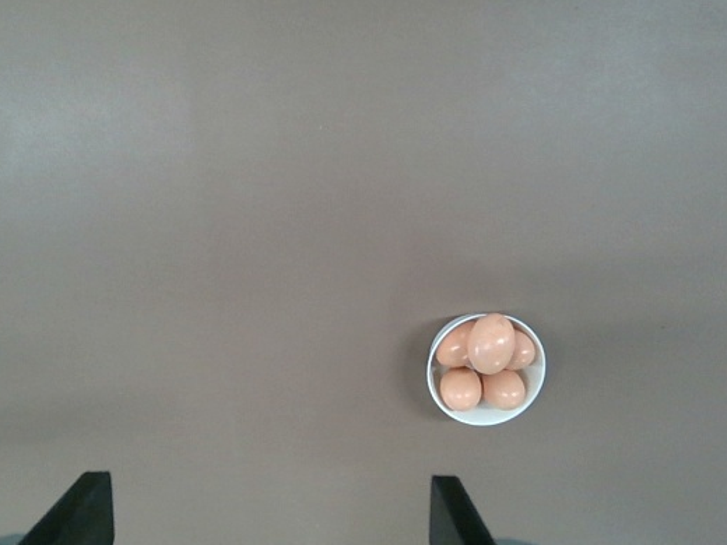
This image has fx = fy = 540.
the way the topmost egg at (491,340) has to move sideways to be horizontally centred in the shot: left.
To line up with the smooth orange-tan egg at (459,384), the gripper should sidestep right.
